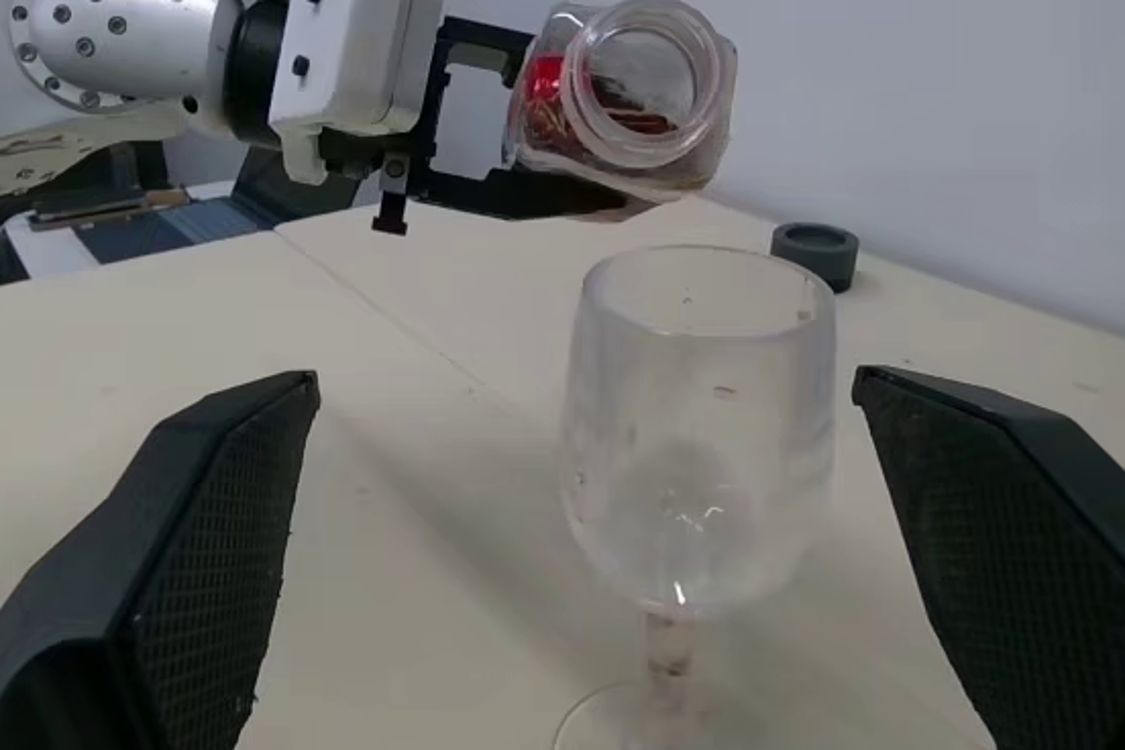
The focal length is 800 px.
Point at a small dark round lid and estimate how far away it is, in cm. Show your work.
Position in the image: (816, 253)
Edges: (781, 225), (854, 269)
Apparent size = sqrt((854 - 781)**2 + (269 - 225)**2) = 85 px
Physical size ~ 5.9 cm
Distance from the camera = focal length * physical size / apparent size = 800 * 5.9 / 85 = 55.5 cm
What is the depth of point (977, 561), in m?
0.078
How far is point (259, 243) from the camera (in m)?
0.652
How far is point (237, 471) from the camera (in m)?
0.075
